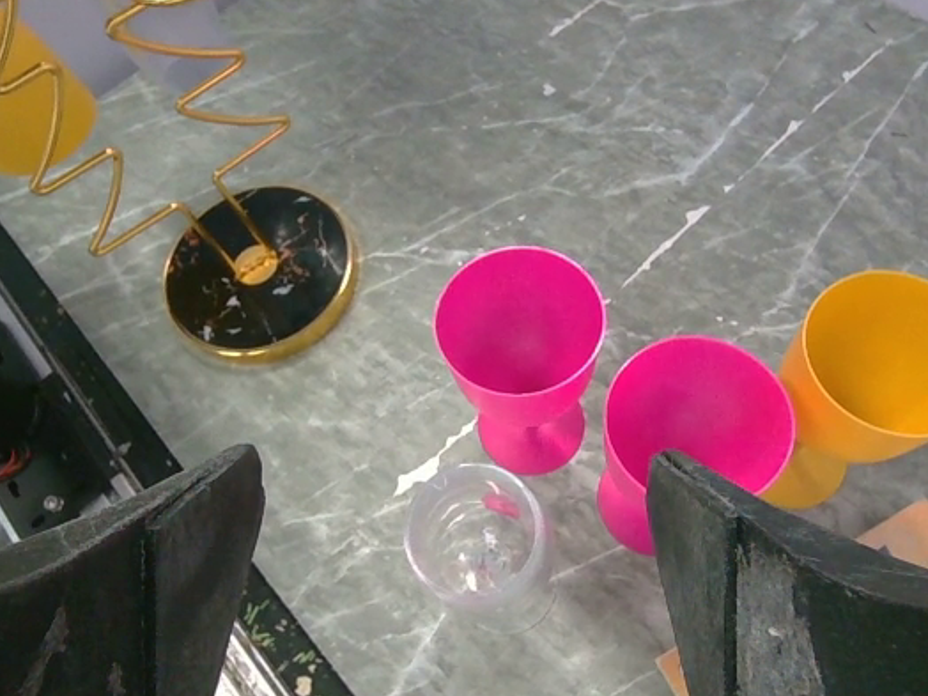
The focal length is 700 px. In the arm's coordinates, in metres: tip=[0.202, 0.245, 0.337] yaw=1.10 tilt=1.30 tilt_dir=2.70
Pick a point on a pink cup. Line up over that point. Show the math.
Pink cup: at (521, 314)
Going straight down, the gripper lands at: (519, 563)
Offset right in the picture ≈ 0.000 m
Offset up in the picture ≈ 0.145 m
Picture right, in the arm's axes = (cos(yaw), sin(yaw)) = (cos(1.10), sin(1.10)) = (0.454, 0.891)
Picture up, in the arm's axes = (-sin(yaw), cos(yaw)) = (-0.891, 0.454)
Move = offset right × picture right + offset up × picture up = 0.000 × (0.454, 0.891) + 0.145 × (-0.891, 0.454) = (-0.129, 0.066) m
New position = tip + move = (0.202, 0.245) + (-0.129, 0.066) = (0.073, 0.311) m
Length of the move = √((-0.129)² + 0.066²) = 0.145 m
Lined up already (within 0.02 m)? 0.145 ≥ 0.02, so no
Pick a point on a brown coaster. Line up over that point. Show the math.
Brown coaster: at (914, 535)
Going straight down, the gripper lands at: (519, 563)
Offset right in the picture ≈ 0.233 m
Offset up in the picture ≈ 0.036 m
Picture right, in the arm's axes = (cos(yaw), sin(yaw)) = (cos(1.10), sin(1.10)) = (0.454, 0.891)
Picture up, in the arm's axes = (-sin(yaw), cos(yaw)) = (-0.891, 0.454)
Move = offset right × picture right + offset up × picture up = 0.233 × (0.454, 0.891) + 0.036 × (-0.891, 0.454) = (0.074, 0.224) m
New position = tip + move = (0.202, 0.245) + (0.074, 0.224) = (0.276, 0.469) m
Length of the move = √(0.074² + 0.224²) = 0.236 m
Lined up already (within 0.02 m)? 0.236 ≥ 0.02, so no
